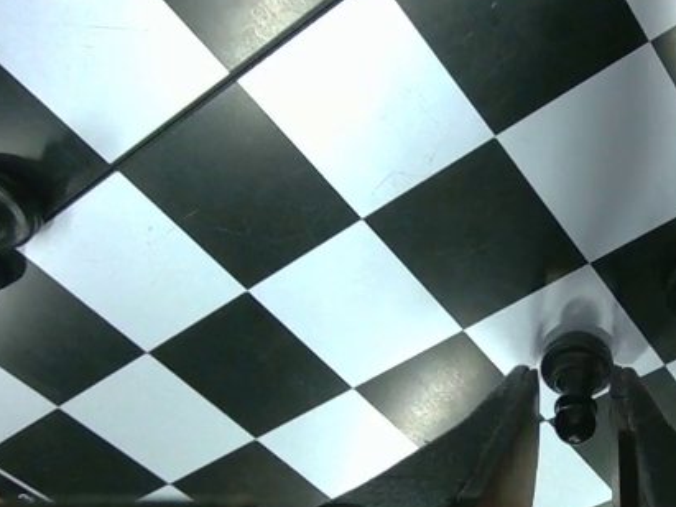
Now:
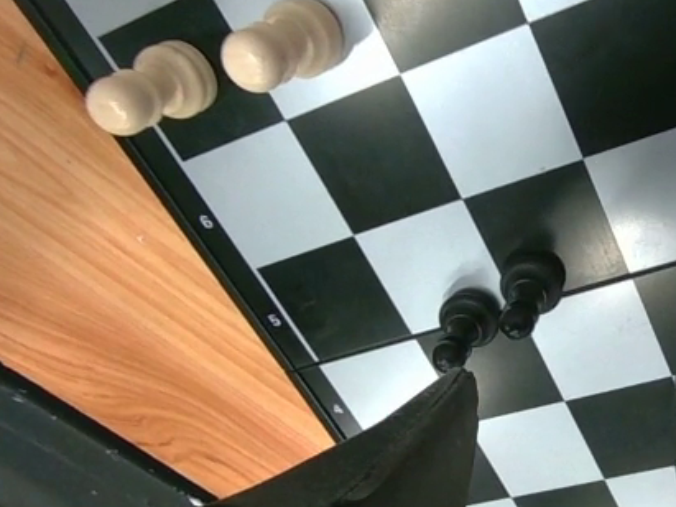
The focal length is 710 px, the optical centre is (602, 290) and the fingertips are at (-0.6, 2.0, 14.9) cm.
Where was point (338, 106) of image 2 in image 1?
out of view
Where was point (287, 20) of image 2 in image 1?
out of view
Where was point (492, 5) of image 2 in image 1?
out of view
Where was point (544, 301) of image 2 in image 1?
[8, 230]
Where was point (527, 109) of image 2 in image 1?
out of view
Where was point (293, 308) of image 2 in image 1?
out of view
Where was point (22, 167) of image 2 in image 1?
out of view
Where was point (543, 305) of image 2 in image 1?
[10, 236]
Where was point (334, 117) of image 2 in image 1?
out of view
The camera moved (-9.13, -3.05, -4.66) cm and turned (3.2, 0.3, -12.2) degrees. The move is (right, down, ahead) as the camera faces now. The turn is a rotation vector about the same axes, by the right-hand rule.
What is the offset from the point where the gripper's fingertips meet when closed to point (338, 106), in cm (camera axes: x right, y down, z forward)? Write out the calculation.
Match in image 1: out of view, so can't triangulate
Depth by eye ≈ 16.2 cm
Right of the camera = (x - centre x) · depth / focal length = (338 - 602) · 16.2 / 710 = -6.0 cm
Down from the camera = (y - centre y) · depth / focal length = (106 - 290) · 16.2 / 710 = -4.2 cm
From the fingertips = (right, down, depth) - fingertips = (-6.0, -4.2, 16.2) - (-0.6, 2.0, 14.9) = (-5.4, -6.2, 1.3) cm
If I closed now, would that point be between the fingertips? no
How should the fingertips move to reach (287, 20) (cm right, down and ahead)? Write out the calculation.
Match in image 1: out of view, so can't triangulate
Depth by eye ≈ 14.2 cm
Right of the camera = (x - centre x) · depth / focal length = (287 - 602) · 14.2 / 710 = -6.3 cm
Down from the camera = (y - centre y) · depth / focal length = (20 - 290) · 14.2 / 710 = -5.4 cm
From the fingertips = (right, down, depth) - fingertips = (-6.3, -5.4, 14.2) - (-0.6, 2.0, 14.9) = (-5.7, -7.4, -0.7) cm
If I closed now, would that point be between the fingertips? no
